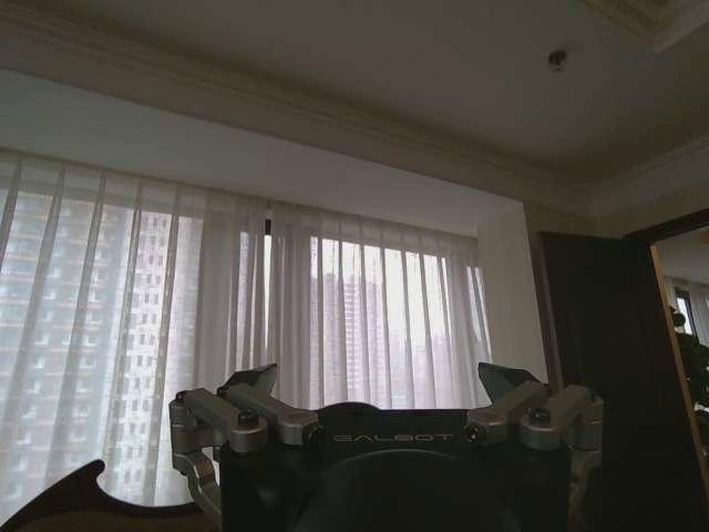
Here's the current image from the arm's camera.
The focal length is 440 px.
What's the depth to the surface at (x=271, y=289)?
I'd say 2.73m.
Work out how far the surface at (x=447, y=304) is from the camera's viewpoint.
Approximately 3.35m.
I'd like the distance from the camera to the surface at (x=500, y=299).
Roughly 2.76m.
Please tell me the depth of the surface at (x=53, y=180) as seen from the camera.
Close to 2.27m.
